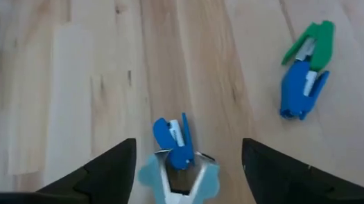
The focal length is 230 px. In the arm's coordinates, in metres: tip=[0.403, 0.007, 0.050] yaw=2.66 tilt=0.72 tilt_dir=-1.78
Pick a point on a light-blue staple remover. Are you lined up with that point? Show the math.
Light-blue staple remover: at (179, 185)
Spot straight below the gripper: (199, 157)
Gap right in the image ~ -0.017 m
Gap up in the image ~ -0.017 m
Image right, in the arm's axes = (cos(yaw), sin(yaw)) = (cos(2.66), sin(2.66)) = (-0.886, 0.463)
Image up, in the arm's axes = (-sin(yaw), cos(yaw)) = (-0.463, -0.886)
Move = gap right * image right + gap up * image up = -0.017 * (-0.886, 0.463) + (-0.017) * (-0.463, -0.886) = (0.023, 0.007) m
New position = tip + move = (0.403, 0.007) + (0.023, 0.007) = (0.426, 0.014) m
Length of the move = sqrt(0.023**2 + 0.007**2) = 0.024 m
Lined up (within 0.02 m)? 0.024 >= 0.02, so no
